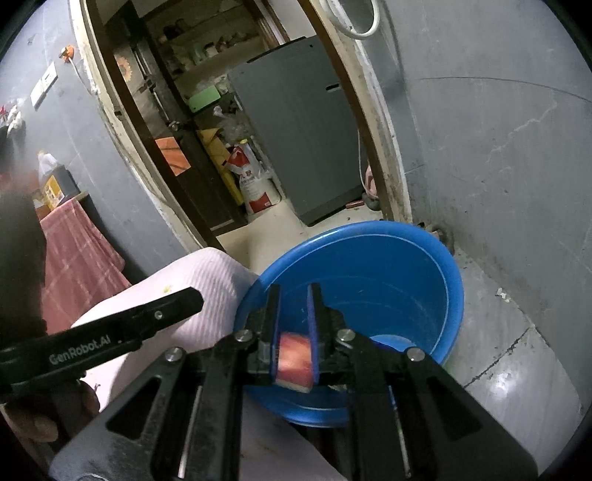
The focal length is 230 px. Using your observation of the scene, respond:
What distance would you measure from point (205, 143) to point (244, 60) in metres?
0.813

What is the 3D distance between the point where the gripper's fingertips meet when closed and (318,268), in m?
0.225

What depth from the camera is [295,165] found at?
0.985m

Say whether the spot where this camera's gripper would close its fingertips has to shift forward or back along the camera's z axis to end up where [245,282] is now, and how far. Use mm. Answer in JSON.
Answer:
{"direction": "forward", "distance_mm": 160}

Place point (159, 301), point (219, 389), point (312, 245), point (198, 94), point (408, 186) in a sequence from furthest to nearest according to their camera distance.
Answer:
point (198, 94), point (408, 186), point (312, 245), point (159, 301), point (219, 389)

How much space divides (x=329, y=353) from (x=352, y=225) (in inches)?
10.48

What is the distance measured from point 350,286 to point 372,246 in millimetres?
90

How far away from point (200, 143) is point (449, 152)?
4.393 ft

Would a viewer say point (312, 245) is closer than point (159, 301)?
No

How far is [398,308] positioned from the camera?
0.342m

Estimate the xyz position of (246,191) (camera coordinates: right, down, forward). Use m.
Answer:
(-0.313, -0.300, 1.539)

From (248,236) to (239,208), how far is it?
0.901ft

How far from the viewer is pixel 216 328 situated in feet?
0.589

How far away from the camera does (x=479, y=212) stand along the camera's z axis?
0.471m

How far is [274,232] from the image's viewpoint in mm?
1289

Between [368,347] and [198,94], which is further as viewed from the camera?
[198,94]

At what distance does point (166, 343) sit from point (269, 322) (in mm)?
122

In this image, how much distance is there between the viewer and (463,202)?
0.534m

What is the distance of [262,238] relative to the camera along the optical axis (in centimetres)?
130.0

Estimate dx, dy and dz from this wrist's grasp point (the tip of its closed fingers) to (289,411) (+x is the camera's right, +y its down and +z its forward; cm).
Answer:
(-0.3, 10.9, 1.7)

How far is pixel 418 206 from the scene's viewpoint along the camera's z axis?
747mm

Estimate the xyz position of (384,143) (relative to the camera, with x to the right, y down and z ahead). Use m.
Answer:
(0.294, -0.290, 0.633)

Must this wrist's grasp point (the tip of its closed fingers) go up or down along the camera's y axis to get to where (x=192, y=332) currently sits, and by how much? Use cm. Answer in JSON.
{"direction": "down", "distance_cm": 4.4}

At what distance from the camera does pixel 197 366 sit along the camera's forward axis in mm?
66

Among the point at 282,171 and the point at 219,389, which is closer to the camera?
the point at 219,389

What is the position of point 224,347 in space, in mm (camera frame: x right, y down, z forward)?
(-24, 40, 71)

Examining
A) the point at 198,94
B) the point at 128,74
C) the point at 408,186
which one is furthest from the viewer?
the point at 198,94
